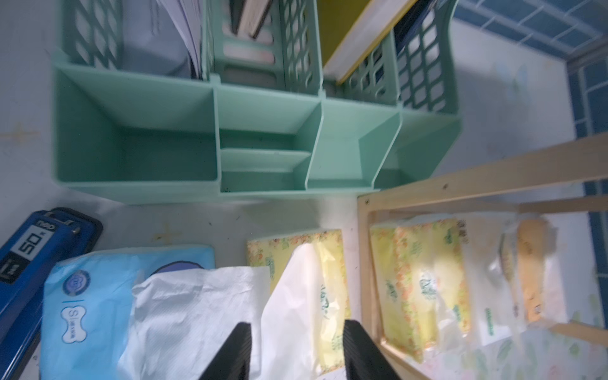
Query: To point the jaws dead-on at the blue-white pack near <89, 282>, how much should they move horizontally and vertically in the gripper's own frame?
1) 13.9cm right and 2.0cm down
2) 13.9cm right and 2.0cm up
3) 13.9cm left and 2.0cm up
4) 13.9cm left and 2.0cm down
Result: 4)
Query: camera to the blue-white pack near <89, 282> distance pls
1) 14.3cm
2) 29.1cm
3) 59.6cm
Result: 1)
